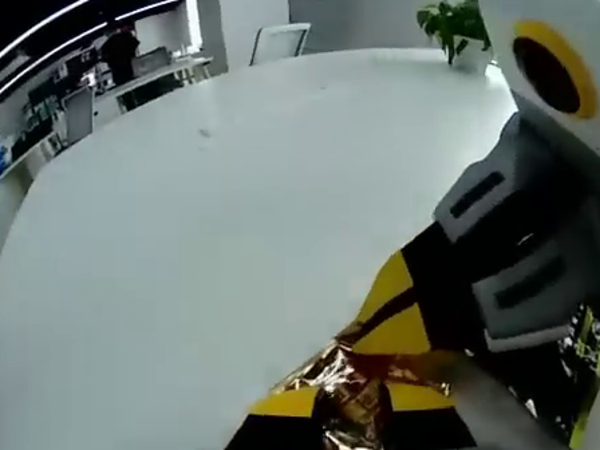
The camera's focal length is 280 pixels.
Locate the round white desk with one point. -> (x=206, y=244)
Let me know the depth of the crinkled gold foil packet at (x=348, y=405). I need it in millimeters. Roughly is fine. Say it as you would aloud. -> One hundred seven millimetres
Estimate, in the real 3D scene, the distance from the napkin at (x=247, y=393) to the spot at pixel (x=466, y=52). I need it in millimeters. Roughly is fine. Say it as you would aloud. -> Napkin not visible
